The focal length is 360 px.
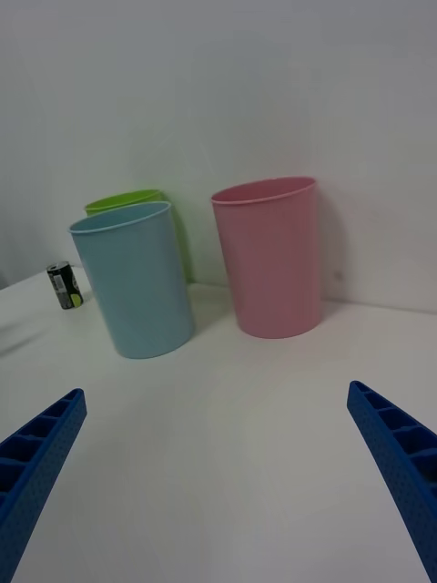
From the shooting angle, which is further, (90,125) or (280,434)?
(90,125)

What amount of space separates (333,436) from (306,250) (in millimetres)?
238

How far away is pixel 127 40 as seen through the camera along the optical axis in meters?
0.60

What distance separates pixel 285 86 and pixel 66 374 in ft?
1.79

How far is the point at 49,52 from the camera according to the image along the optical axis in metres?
0.73

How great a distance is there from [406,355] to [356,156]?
0.27 m

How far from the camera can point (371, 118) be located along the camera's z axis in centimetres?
44.4

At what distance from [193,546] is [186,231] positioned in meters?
0.58

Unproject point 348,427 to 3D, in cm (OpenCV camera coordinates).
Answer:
(14.4, 14.4, 38.3)

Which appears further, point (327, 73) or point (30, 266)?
point (30, 266)

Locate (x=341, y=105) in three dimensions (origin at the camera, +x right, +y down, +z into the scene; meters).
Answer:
(0.164, -0.244, 0.456)

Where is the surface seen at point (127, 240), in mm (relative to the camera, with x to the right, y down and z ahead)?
(-118, -72, 485)

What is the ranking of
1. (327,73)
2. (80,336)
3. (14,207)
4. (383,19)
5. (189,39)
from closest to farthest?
(383,19) → (327,73) → (189,39) → (80,336) → (14,207)

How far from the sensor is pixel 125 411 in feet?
1.56

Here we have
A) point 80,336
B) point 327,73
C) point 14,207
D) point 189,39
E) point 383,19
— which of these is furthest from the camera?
point 14,207

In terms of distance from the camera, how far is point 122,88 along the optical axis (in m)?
0.66

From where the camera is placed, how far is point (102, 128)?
2.466 feet

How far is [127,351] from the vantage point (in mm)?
577

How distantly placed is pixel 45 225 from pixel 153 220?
0.77m

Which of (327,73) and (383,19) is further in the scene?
(327,73)

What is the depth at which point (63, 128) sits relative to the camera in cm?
83.6

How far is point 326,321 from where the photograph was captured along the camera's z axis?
1.878 feet

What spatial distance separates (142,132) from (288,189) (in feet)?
1.05
